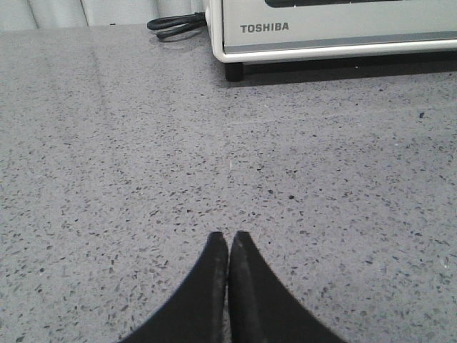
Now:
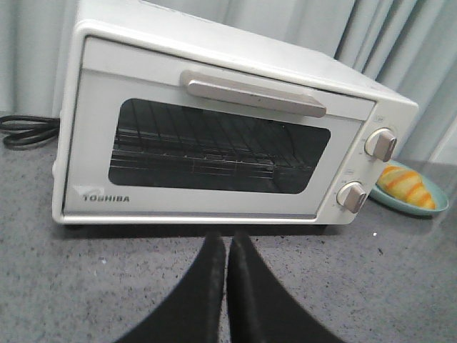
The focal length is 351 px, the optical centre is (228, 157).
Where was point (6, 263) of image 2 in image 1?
[182, 104]
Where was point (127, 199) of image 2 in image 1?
[286, 26]
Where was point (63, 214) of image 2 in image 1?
[224, 52]
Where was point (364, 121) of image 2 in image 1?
out of view
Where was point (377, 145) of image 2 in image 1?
out of view
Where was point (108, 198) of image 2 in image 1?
[267, 27]
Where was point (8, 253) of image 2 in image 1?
[182, 98]
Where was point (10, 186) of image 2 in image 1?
[171, 61]
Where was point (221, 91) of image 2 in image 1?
out of view
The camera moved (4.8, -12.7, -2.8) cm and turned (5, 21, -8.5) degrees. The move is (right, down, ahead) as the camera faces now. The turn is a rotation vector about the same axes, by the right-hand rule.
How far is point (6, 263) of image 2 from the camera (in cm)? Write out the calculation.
In image 1: (182, 104)
Lens distortion: small
Without the rotation = (182, 104) rotated by (-5, -21, 8.5) degrees = (47, 113)
Disparity in y = 113 − 263 = -150 px
Pixels from centre = 113 − 157 = -44 px
Depth = (focal length × move down − pixels from centre × move ahead) / disparity = (351 × (-12.7) − (-44) × (-2.8)) / (-150) = (-4457.7 − 123.2) / (-150) = -4580.9 / (-150) = 30.5 cm
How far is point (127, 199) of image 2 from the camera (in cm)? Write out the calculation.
In image 1: (286, 26)
Lens distortion: small
Without the rotation = (286, 26) rotated by (-5, -21, 8.5) degrees = (173, 60)
Disparity in y = 60 − 199 = -139 px
Pixels from centre = 60 − 157 = -97 px
Depth = (focal length × move down − pixels from centre × move ahead) / disparity = (351 × (-12.7) − (-97) × (-2.8)) / (-139) = (-4457.7 − 271.6) / (-139) = -4729.3 / (-139) = 34.0 cm
